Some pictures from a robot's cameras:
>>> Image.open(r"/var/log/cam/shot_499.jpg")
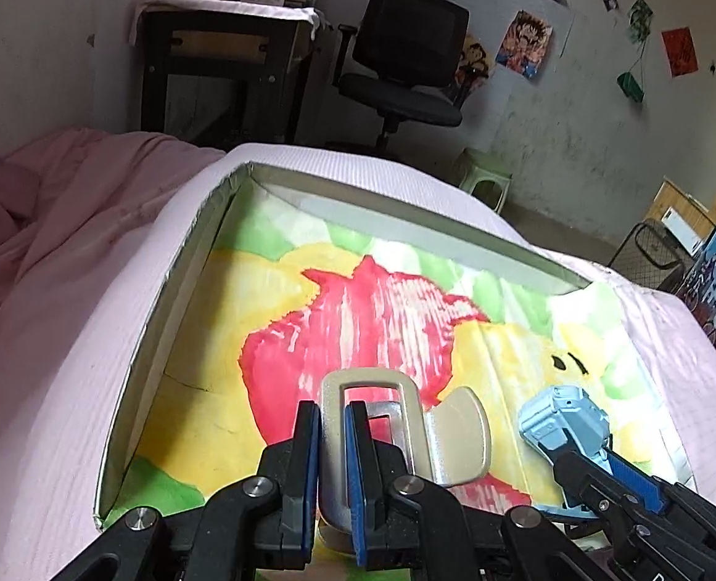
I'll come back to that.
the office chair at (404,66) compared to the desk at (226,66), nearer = the desk
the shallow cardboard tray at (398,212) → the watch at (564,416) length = 19.5 centimeters
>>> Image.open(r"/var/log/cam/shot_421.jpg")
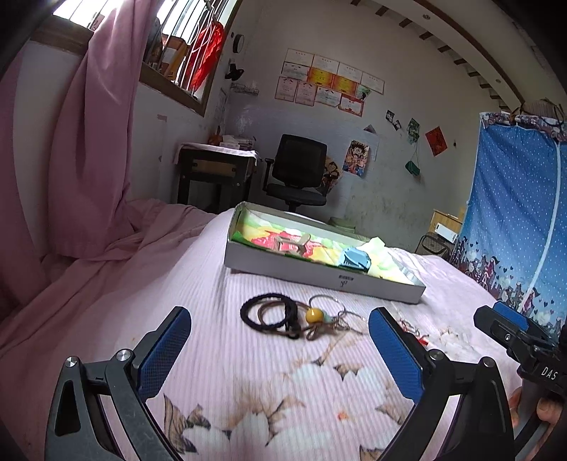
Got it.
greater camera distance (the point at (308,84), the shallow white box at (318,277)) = the point at (308,84)
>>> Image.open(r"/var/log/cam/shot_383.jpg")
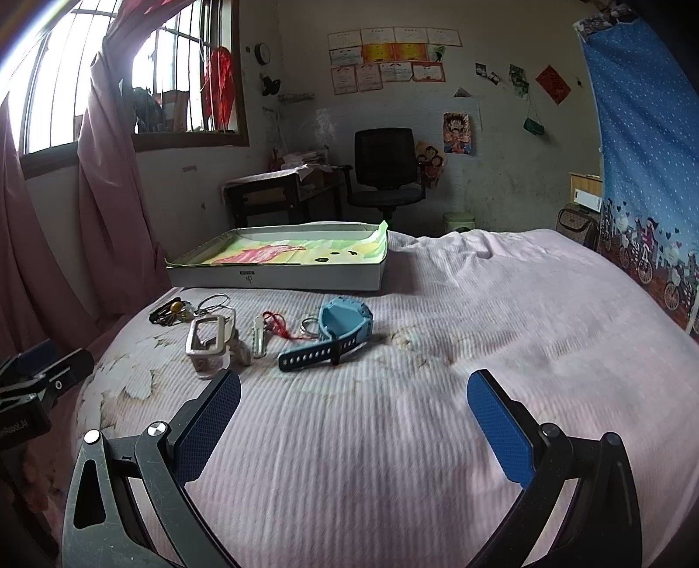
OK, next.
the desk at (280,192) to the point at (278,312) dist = 101.5 centimeters
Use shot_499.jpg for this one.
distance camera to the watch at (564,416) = 16.6 centimeters
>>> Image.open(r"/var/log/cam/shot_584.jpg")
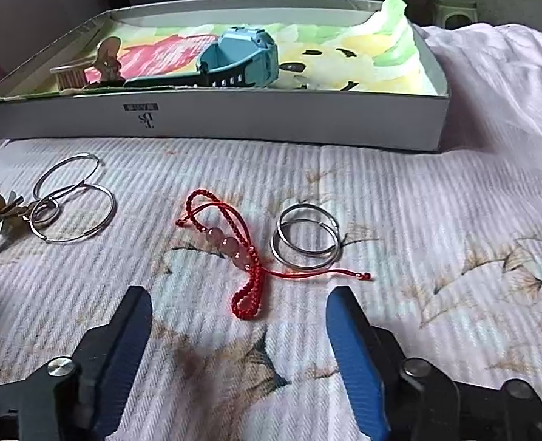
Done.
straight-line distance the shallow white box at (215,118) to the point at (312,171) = 6.4 centimeters
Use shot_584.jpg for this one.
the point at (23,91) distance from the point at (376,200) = 31.8 centimeters
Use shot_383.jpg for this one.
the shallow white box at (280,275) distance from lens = 34.7 centimeters
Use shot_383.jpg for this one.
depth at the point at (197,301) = 33.0 centimeters
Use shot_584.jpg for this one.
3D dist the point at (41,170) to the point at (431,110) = 23.8 centimeters
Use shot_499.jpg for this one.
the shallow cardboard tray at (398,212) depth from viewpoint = 29.7 centimeters
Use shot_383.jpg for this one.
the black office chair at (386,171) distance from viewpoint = 185.9 centimeters
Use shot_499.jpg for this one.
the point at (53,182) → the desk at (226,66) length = 49.2 centimeters
